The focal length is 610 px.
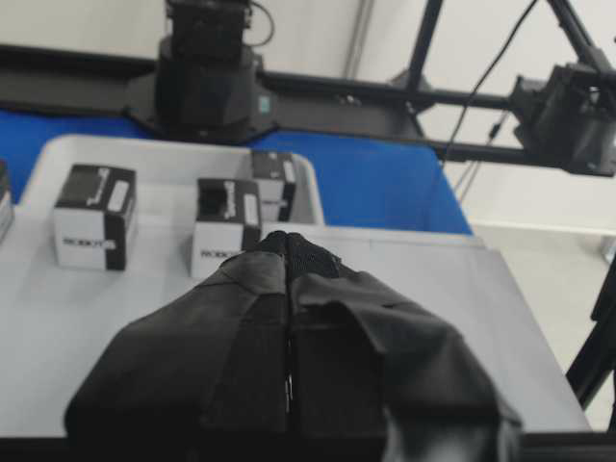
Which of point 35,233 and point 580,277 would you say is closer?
point 35,233

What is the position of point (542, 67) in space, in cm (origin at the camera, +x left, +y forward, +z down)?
(-67.7, 167.8, -43.8)

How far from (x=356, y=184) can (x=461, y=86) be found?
3.583 ft

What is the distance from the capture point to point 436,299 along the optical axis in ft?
1.598

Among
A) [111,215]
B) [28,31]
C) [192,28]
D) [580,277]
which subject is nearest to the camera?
[111,215]

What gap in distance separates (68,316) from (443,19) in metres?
1.389

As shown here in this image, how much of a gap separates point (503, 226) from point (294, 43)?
101.0cm

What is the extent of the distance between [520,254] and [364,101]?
1.360 metres

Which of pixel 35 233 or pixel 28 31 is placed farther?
pixel 28 31

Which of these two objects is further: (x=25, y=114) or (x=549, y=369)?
(x=25, y=114)

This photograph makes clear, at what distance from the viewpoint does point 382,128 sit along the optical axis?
83.8 cm

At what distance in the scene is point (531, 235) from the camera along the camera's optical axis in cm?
215.7

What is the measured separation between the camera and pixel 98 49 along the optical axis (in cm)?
145.6

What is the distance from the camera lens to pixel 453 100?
936 millimetres

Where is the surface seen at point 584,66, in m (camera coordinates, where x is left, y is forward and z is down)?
(-0.373, 0.788, -0.207)

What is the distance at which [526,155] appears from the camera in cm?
83.5

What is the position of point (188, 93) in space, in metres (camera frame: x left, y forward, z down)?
(0.127, 0.718, -0.156)

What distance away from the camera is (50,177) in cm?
59.6

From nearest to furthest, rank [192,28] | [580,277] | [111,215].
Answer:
[111,215] → [192,28] → [580,277]

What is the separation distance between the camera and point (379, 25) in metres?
1.506

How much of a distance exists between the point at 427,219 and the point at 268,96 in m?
0.297

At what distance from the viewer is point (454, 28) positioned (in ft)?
5.165

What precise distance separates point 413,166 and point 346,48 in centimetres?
85.1
